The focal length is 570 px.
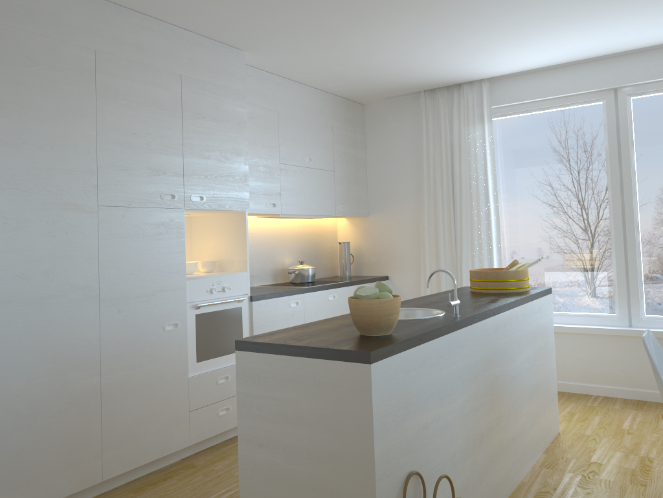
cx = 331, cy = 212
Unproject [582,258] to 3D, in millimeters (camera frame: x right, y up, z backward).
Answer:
(2092, -380, -4778)

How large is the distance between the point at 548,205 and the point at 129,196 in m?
3.46

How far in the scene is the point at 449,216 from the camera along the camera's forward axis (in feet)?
17.3

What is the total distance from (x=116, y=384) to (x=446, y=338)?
1850 mm

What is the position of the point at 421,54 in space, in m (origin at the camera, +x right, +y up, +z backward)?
(0.68, 1.20, -4.35)

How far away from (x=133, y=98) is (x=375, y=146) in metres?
2.96

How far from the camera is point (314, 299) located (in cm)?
466

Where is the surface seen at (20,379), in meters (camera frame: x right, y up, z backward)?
(-1.46, -0.78, -2.69)

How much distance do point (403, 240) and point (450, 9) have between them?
260 cm

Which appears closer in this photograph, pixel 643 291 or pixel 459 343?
pixel 459 343

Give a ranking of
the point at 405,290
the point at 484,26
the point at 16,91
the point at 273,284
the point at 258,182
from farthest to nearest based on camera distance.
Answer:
1. the point at 405,290
2. the point at 273,284
3. the point at 258,182
4. the point at 484,26
5. the point at 16,91

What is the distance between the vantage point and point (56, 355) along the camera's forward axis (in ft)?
9.33

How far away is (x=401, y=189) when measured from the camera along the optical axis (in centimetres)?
564

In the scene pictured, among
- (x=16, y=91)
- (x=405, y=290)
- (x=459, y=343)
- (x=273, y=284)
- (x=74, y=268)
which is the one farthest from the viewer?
(x=405, y=290)

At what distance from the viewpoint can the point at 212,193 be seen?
378cm

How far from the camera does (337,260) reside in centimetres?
601

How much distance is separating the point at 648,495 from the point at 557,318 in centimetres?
210

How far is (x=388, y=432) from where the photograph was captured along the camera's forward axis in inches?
75.7

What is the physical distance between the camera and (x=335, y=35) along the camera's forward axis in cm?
388

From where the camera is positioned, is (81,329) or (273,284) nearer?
(81,329)

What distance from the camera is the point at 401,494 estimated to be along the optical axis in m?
1.97

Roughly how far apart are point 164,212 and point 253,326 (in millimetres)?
1096

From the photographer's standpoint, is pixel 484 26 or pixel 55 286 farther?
pixel 484 26
